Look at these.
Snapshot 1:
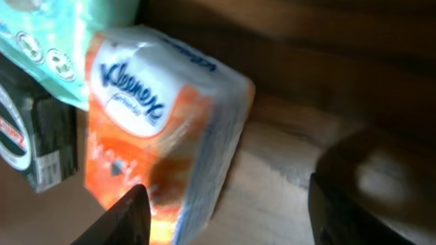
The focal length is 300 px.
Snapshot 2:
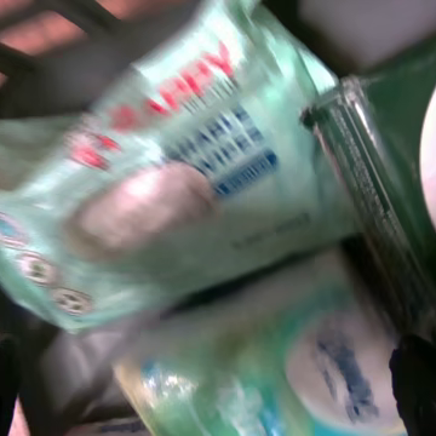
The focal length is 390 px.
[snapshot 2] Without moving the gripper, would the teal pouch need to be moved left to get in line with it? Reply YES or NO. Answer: NO.
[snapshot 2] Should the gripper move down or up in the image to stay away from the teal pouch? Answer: Down.
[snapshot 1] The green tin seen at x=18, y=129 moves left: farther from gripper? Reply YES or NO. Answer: YES.
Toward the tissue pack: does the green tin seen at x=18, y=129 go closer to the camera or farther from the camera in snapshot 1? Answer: Closer.
